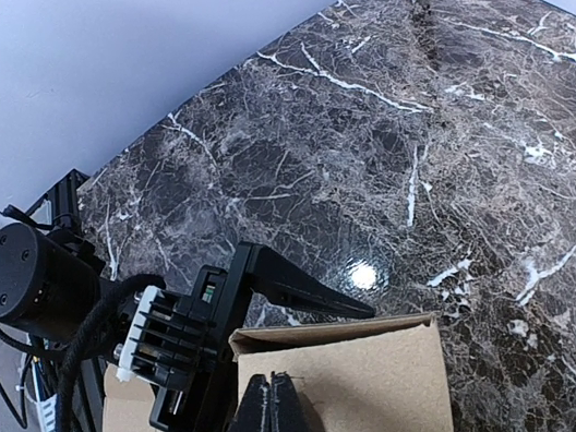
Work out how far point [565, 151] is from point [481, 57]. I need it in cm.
~15.6 centimeters

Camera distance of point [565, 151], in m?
~0.275 meters

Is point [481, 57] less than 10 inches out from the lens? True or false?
false

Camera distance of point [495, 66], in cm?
~35.1 centimeters

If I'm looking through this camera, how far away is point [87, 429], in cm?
~29.8 centimeters

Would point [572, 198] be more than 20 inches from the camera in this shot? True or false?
false

